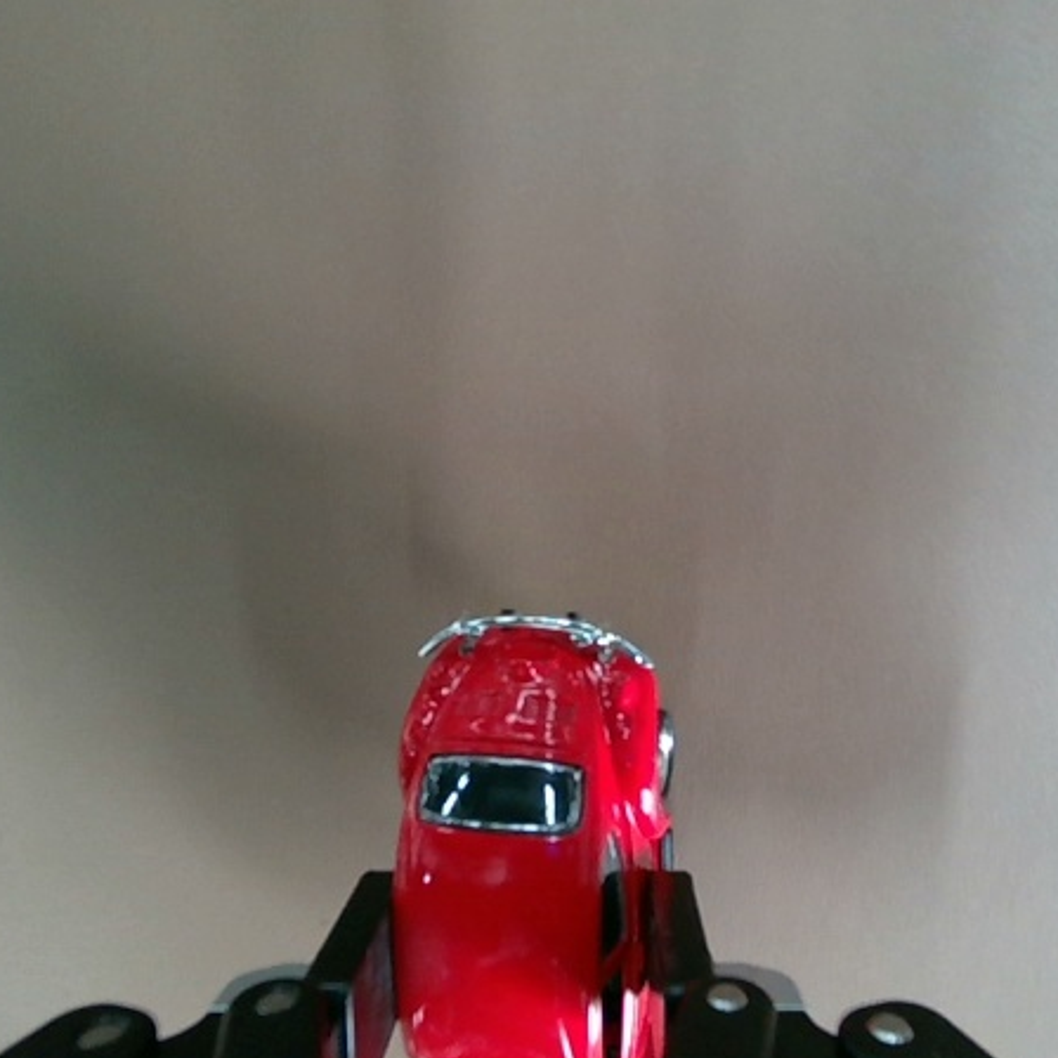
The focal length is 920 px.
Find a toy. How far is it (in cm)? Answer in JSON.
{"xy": [518, 827], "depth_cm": 13.1}
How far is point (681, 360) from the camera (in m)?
0.161
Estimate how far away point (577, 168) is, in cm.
15.7
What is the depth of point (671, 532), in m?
0.170
